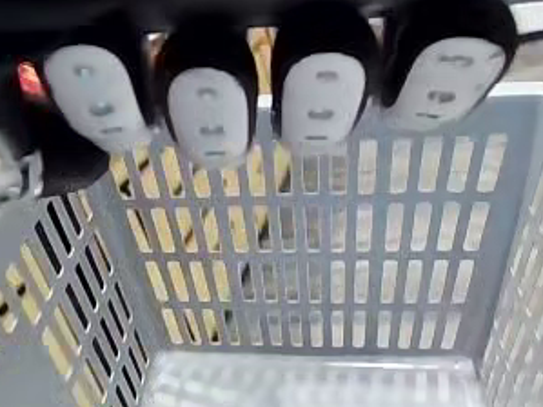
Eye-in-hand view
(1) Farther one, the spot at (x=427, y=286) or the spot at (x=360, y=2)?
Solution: spot at (x=427, y=286)
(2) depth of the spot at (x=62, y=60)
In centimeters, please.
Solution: 7.4
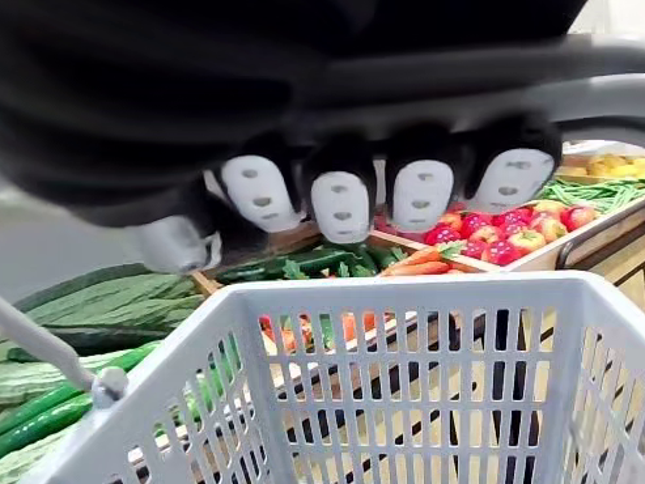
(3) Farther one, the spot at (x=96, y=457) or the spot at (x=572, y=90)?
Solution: spot at (x=96, y=457)
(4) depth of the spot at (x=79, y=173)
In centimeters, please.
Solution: 6.6
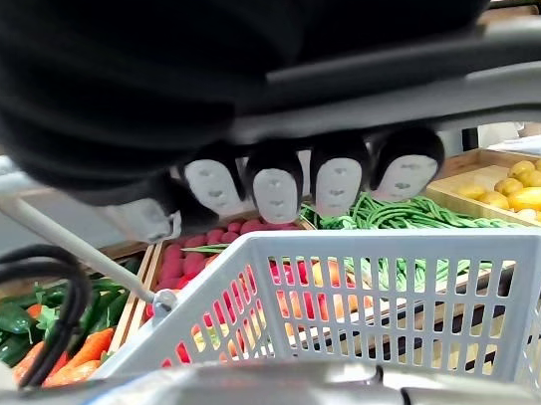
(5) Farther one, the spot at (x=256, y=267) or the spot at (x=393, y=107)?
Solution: spot at (x=256, y=267)
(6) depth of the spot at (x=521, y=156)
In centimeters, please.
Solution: 85.4
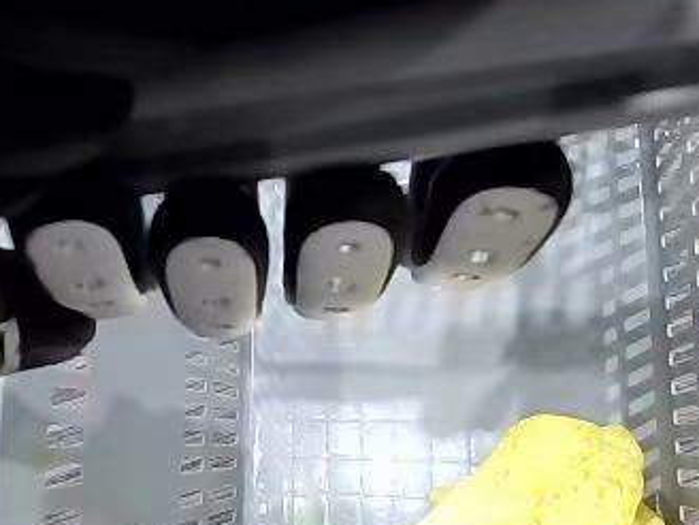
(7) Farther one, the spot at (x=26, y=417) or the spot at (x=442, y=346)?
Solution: spot at (x=442, y=346)
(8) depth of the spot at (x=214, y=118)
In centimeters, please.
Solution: 7.0
